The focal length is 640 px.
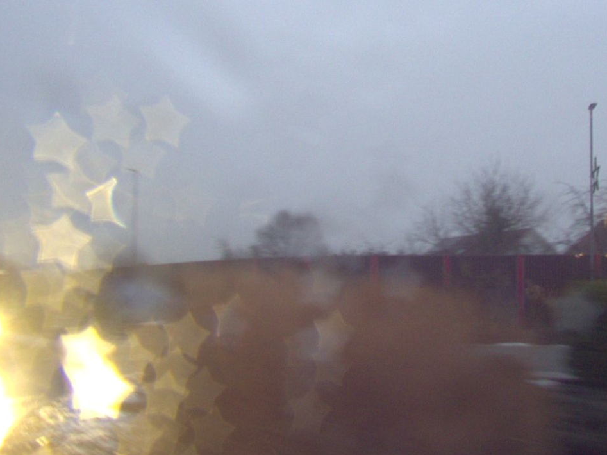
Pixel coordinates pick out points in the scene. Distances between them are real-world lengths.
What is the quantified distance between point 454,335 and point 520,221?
53.0 meters

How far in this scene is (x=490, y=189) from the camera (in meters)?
52.8

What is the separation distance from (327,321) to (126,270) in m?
38.9

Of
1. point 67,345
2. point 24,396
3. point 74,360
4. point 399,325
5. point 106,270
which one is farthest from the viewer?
point 106,270

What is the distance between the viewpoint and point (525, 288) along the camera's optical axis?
25159mm

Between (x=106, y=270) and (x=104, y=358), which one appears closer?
(x=104, y=358)

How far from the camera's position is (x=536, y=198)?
52.9 meters

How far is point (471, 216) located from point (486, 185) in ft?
13.9

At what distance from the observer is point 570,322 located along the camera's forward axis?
589cm

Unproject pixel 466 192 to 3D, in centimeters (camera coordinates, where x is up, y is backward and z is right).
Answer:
(290, -5327, 1390)

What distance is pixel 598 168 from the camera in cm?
2205

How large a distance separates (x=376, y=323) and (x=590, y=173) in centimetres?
2192

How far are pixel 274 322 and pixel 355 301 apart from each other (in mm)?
584

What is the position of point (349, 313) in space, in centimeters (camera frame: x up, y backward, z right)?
(-46, -353, 26)

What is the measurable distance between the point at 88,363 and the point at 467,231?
41.0 m

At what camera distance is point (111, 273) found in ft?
141

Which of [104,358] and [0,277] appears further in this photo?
[0,277]

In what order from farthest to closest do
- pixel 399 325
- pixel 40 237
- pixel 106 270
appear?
pixel 40 237 > pixel 106 270 > pixel 399 325

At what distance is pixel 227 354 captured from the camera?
28.5m

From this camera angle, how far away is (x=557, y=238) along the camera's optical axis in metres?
40.1

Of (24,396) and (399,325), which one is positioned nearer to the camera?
(399,325)

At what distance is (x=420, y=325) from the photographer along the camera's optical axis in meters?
3.40

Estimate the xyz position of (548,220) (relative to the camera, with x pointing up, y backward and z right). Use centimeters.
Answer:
(55, -5055, 2000)
